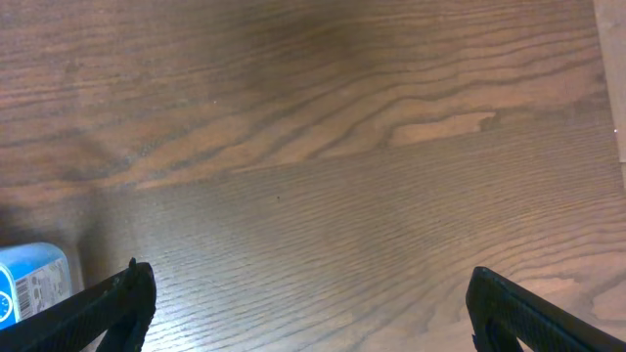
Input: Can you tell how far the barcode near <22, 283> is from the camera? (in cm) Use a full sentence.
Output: The barcode near <22, 283> appears at a camera distance of 19.1 centimeters.
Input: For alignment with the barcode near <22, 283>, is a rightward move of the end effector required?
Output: nope
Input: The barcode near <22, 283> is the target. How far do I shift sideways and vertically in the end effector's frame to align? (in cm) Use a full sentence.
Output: In the gripper's frame, pointing the fingers straight at the barcode near <22, 283> calls for a shift of 17.5 centimeters to the left and 6.8 centimeters down.
